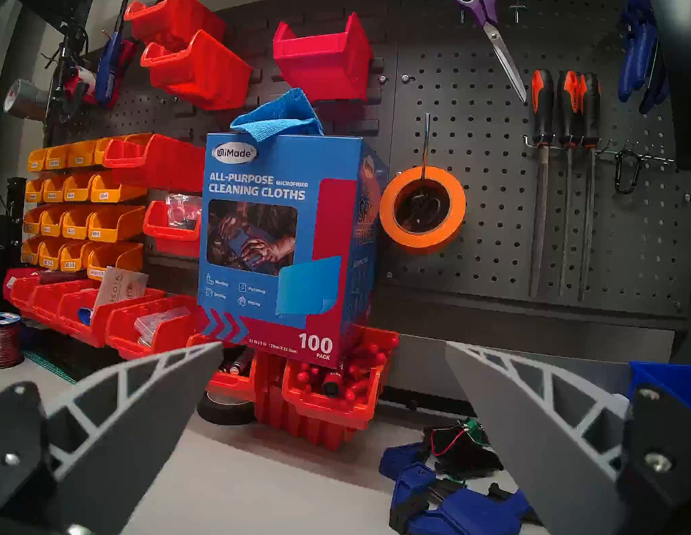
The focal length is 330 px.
- Which would the camera see as farther away: point (140, 229) or the pegboard at (493, 160)? Tell me briefly.
- The more distant is point (140, 229).
- Which would the camera see as farther away: point (571, 384) or point (227, 78)? Tell me briefly.
- The more distant is point (227, 78).
- Which would the camera see as farther away: point (494, 200) or point (326, 410)? Tell me briefly.
- The more distant is point (494, 200).
- How much is the distance from point (571, 384) to the pegboard at (493, 160)? Tell me briefly.
- Around 0.453 metres, point to point.
